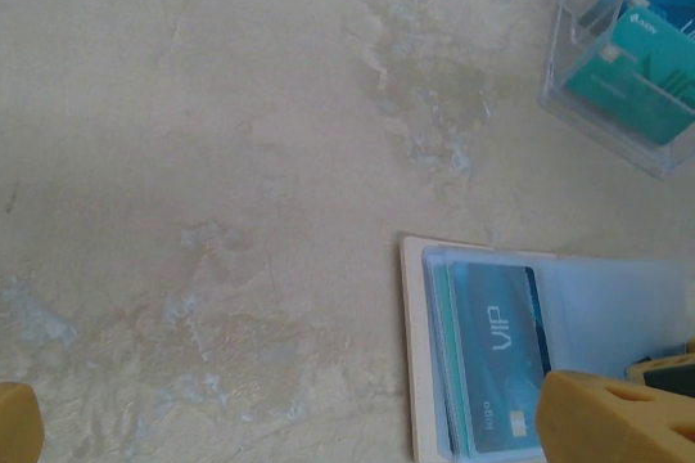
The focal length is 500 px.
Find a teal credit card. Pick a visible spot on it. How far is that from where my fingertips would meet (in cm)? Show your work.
Where the fingertips would meet: pixel (283, 398), depth ≈ 9.4 cm
Teal credit card: pixel (502, 340), depth ≈ 24.0 cm
Forward = object depth - fingertip depth = 24.0 - 9.4 = 14.6 cm
Right of the fingertips ≈ 10.7 cm
Down from the fingertips ≈ 2.6 cm
Total distance = sqrt(forward^2 + right^2 + down^2) = sqrt(14.6^2 + 10.7^2 + 2.6^2) = 18.3 cm
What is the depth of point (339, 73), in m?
0.272
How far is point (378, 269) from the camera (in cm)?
24.4
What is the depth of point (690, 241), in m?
0.322
